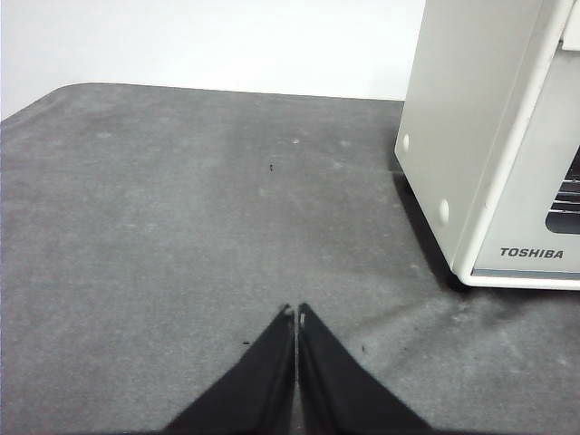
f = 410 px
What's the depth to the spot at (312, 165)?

47.0 cm

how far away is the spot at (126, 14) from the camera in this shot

61.3 cm

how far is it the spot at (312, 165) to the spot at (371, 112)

21.7 cm

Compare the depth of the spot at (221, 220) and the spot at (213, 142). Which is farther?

the spot at (213, 142)

